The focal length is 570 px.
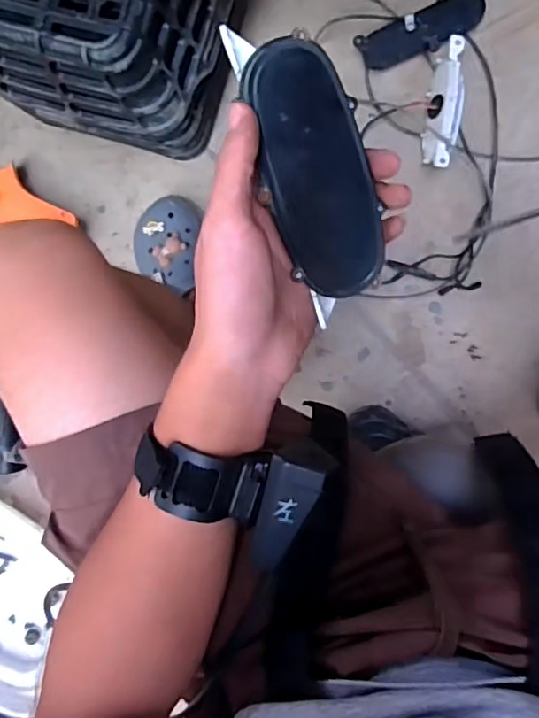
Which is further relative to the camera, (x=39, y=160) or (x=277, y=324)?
(x=39, y=160)

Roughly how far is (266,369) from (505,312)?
0.525 m

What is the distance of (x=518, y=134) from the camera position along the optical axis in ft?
2.292

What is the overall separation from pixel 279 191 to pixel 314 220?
0.076ft

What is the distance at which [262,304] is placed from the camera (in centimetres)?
27.1

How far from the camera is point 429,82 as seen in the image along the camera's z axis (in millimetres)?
709

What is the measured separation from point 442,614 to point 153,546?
16.1cm

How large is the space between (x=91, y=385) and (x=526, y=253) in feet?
1.880

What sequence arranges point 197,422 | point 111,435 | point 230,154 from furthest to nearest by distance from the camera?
point 111,435
point 197,422
point 230,154

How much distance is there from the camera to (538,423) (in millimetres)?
710

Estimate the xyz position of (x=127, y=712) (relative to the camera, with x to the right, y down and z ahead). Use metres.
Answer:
(-0.076, 0.189, 0.308)

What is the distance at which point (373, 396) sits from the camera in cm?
75.5

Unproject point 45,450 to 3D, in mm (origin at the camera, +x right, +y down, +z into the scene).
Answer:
(-136, 55, 347)

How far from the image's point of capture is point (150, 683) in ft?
1.016

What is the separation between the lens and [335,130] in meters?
0.276

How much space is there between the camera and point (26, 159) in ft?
2.643

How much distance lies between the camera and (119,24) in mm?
552

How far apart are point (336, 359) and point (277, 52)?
52.3 cm

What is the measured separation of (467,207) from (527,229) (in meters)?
0.077

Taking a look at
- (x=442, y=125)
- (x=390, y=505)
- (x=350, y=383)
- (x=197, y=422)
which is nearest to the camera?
(x=197, y=422)

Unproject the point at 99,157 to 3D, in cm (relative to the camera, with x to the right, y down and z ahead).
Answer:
(-24.1, -28.7, 80.0)

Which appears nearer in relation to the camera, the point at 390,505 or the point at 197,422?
the point at 197,422

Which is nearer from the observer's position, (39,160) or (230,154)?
(230,154)
